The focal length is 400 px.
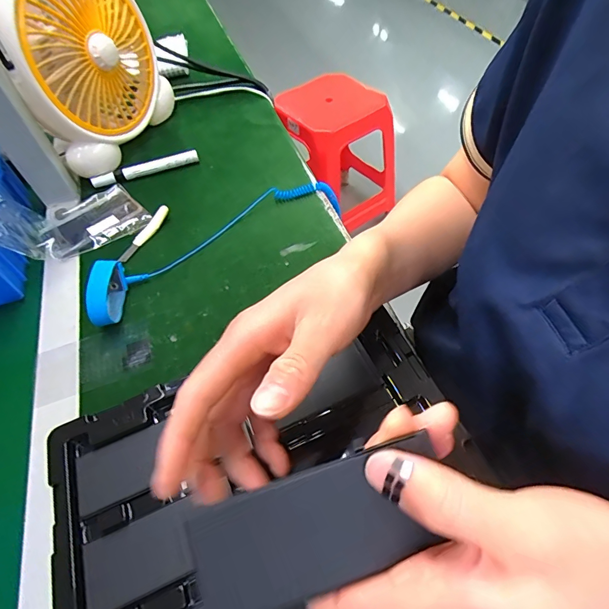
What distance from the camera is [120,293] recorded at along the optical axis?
41.2 cm

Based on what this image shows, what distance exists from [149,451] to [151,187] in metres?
0.364

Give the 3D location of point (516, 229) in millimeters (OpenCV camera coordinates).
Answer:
(113, -40, 211)

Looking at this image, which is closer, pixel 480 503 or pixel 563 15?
pixel 480 503

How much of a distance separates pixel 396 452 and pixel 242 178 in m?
0.456

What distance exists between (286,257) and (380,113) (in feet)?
2.938

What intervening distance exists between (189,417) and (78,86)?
1.604ft

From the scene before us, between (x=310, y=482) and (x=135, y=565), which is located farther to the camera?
(x=135, y=565)

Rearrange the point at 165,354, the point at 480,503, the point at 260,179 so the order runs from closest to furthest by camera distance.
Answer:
the point at 480,503, the point at 165,354, the point at 260,179

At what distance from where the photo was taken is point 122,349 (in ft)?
1.239

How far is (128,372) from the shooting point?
1.187 ft

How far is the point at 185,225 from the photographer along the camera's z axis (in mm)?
477

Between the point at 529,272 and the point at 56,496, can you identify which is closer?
the point at 529,272

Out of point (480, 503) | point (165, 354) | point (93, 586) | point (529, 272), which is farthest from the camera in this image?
point (165, 354)

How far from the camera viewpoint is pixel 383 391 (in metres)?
0.297

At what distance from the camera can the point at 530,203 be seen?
205mm

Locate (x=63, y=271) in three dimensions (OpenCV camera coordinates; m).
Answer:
(-0.263, -0.036, 0.431)

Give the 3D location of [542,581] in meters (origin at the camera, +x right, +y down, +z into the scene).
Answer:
(0.074, 0.086, 0.123)

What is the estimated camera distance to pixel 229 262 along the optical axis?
0.433 meters

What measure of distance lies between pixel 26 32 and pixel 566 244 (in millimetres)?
539

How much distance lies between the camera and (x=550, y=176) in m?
0.197

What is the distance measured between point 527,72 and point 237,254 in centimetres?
30.1

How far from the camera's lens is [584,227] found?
0.596 feet
